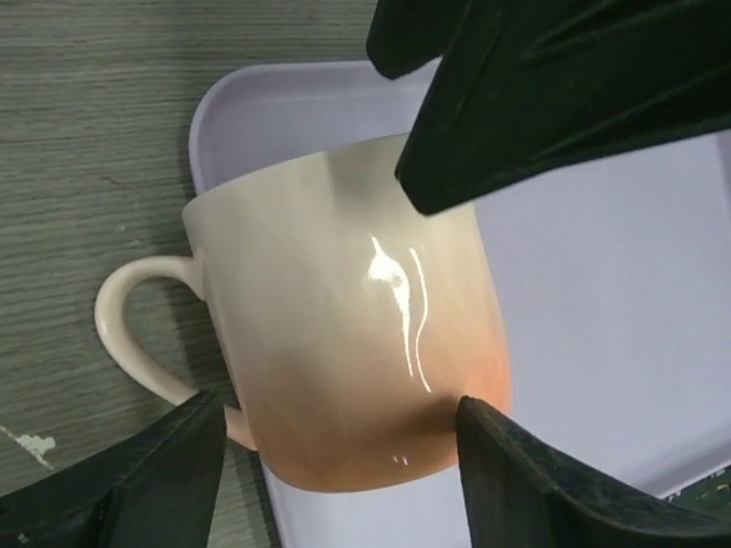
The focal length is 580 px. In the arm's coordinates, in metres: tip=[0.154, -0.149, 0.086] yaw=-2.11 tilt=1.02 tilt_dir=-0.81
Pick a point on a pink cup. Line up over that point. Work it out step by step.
Pink cup: pixel (347, 307)
Going straight down, the gripper lands at: (337, 405)
Error right in the image ≈ -0.003 m
Error up in the image ≈ 0.024 m
Image right, in the arm's axes = (cos(yaw), sin(yaw)) = (cos(-2.11), sin(-2.11)) = (-0.513, -0.858)
Image up, in the arm's axes = (-sin(yaw), cos(yaw)) = (0.858, -0.513)
Move = error right · image right + error up · image up = -0.003 · (-0.513, -0.858) + 0.024 · (0.858, -0.513) = (0.022, -0.010) m
Target = tip + move = (0.154, -0.149) + (0.022, -0.010) = (0.176, -0.159) m
Distance to move = √(0.022² + (-0.010)²) = 0.024 m
Lined up already (within 0.02 m)? 0.024 ≥ 0.02, so no
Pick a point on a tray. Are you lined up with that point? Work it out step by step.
Tray: pixel (642, 279)
Going straight down, the gripper lands at: (337, 405)
Error right in the image ≈ 0.203 m
Error up in the image ≈ 0.063 m
Image right, in the arm's axes = (cos(yaw), sin(yaw)) = (cos(-2.11), sin(-2.11)) = (-0.513, -0.858)
Image up, in the arm's axes = (-sin(yaw), cos(yaw)) = (0.858, -0.513)
Move = error right · image right + error up · image up = 0.203 · (-0.513, -0.858) + 0.063 · (0.858, -0.513) = (-0.050, -0.206) m
Target = tip + move = (0.154, -0.149) + (-0.050, -0.206) = (0.104, -0.355) m
Distance to move = √((-0.050)² + (-0.206)²) = 0.212 m
Lined up (within 0.02 m)? 0.212 ≥ 0.02, so no
